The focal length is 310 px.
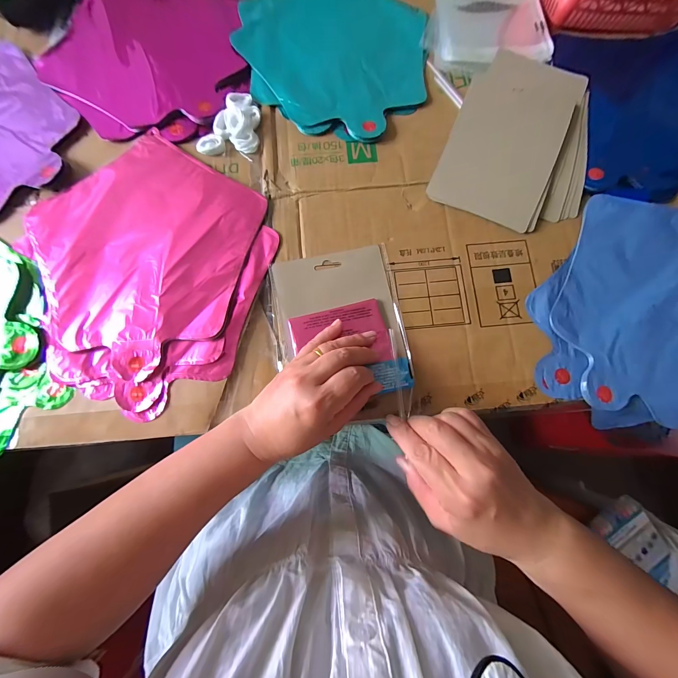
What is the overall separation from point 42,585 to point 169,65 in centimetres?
52.1

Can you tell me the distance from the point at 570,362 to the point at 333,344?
0.237m

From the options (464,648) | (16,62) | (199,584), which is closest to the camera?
(464,648)

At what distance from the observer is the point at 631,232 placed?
1.075 feet

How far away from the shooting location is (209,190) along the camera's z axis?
335 millimetres

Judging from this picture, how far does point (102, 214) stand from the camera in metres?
0.330

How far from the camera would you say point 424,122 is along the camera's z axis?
0.361m

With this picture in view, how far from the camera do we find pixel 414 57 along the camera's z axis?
386 mm

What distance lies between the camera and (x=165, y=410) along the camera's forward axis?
0.290 m

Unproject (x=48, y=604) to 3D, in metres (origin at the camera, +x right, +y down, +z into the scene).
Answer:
(-0.174, 0.159, 0.186)

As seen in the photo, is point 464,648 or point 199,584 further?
point 199,584

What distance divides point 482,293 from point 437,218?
3.68 inches

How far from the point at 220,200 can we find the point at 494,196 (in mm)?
295

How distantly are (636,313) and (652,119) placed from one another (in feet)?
0.904

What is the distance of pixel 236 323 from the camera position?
0.308m

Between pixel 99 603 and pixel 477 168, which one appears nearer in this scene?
pixel 99 603

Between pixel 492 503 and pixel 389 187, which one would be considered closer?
pixel 492 503

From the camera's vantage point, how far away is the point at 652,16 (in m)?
0.390

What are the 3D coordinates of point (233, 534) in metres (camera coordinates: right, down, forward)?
(-0.109, 0.202, 0.320)

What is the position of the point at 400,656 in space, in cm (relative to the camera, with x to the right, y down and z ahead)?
(3.7, 18.9, 18.4)

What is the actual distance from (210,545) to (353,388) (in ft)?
0.769

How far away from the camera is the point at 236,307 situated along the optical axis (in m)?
0.311

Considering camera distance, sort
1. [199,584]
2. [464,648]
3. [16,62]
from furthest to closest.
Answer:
1. [16,62]
2. [199,584]
3. [464,648]
